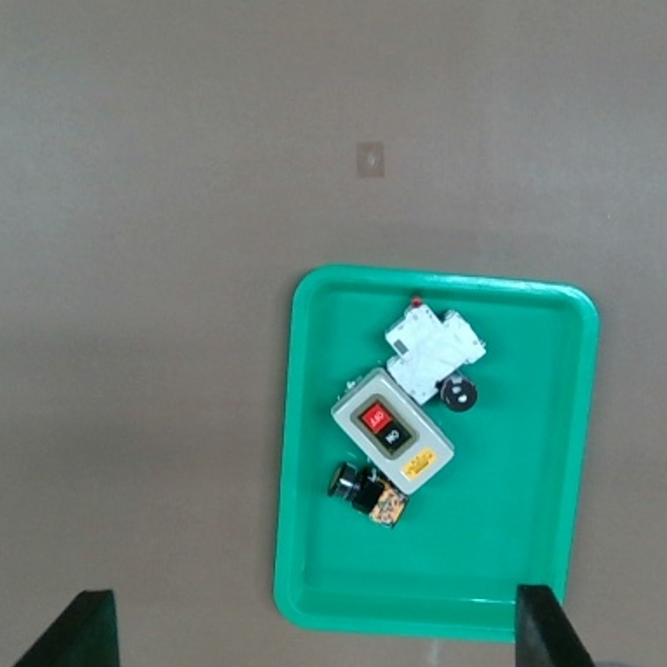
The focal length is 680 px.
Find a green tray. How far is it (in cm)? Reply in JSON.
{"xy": [483, 530], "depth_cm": 63.0}
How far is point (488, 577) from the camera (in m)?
0.64
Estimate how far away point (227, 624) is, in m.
0.64
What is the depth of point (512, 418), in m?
0.61
